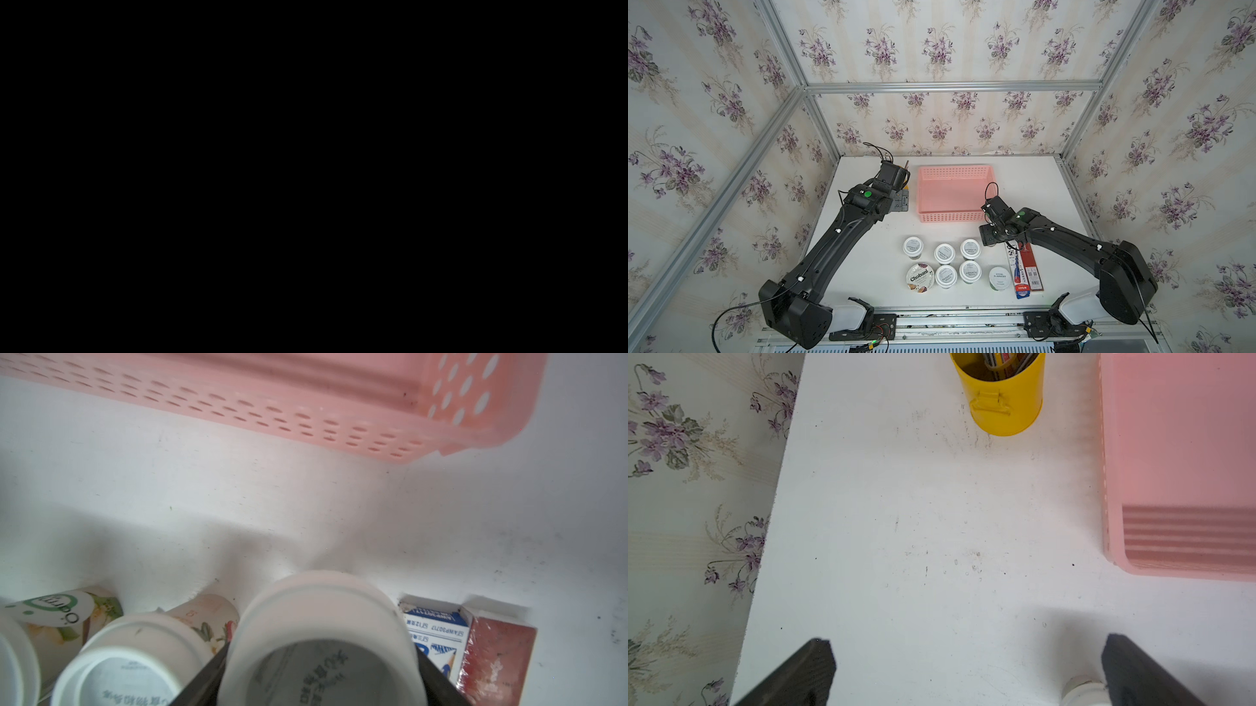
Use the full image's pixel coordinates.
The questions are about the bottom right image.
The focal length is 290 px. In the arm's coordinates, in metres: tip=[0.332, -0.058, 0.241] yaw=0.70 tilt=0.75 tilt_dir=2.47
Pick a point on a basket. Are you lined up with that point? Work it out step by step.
Basket: at (1230, 546)
Where the gripper would land, going straight down: (1006, 593)
Error right in the picture ≈ 0.218 m
Error up in the picture ≈ 0.044 m
Picture right, in the arm's axes = (cos(yaw), sin(yaw)) = (cos(0.70), sin(0.70)) = (0.765, 0.644)
Picture up, in the arm's axes = (-sin(yaw), cos(yaw)) = (-0.644, 0.765)
Move = error right × picture right + error up × picture up = 0.218 × (0.765, 0.644) + 0.044 × (-0.644, 0.765) = (0.138, 0.174) m
Goal = tip + move = (0.332, -0.058) + (0.138, 0.174) = (0.470, 0.116) m
Distance to move = √(0.138² + 0.174²) = 0.222 m
Lined up (within 0.02 m)? 0.222 ≥ 0.02, so no
